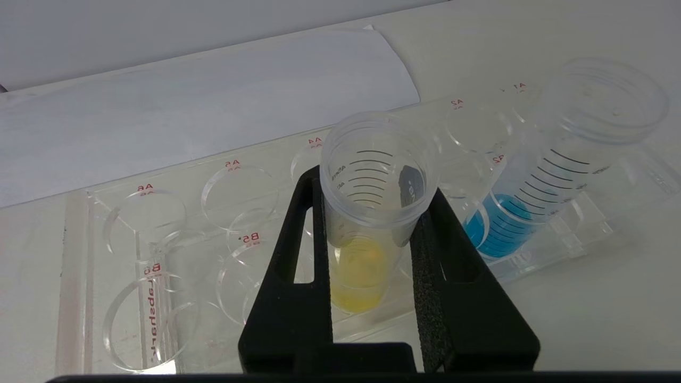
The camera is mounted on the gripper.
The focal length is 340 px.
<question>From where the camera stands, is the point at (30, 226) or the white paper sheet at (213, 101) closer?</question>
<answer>The point at (30, 226)</answer>
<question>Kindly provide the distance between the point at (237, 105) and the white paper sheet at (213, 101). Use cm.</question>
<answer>1.9 centimetres</answer>
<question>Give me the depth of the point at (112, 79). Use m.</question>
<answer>0.273 metres</answer>
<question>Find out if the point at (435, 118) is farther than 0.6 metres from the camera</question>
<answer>Nope</answer>
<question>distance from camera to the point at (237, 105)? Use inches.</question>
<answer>10.3 inches</answer>
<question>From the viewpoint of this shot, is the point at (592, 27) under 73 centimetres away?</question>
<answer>Yep</answer>
